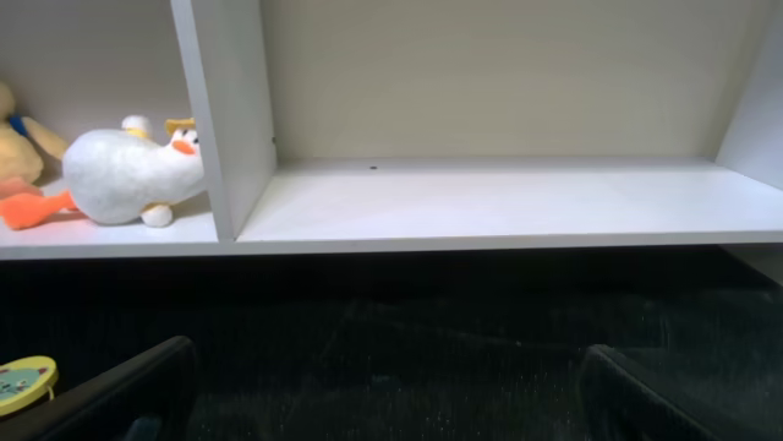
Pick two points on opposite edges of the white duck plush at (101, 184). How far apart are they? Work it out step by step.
Real size: about 7.4 cm
Edge pixels: (100, 130), (102, 224)
Apparent size = sqrt((102 - 100)^2 + (224 - 130)^2) = 94 px
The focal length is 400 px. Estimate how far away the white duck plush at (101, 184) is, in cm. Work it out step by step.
Distance = focal length * real size / apparent size = 400 * 7.4 / 94 = 31.5 cm
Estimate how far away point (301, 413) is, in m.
0.281
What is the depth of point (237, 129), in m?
0.334
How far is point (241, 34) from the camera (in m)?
0.344
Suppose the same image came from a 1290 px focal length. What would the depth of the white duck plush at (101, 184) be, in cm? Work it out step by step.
Distance = focal length * real size / apparent size = 1290 * 7.4 / 94 = 101.6 cm
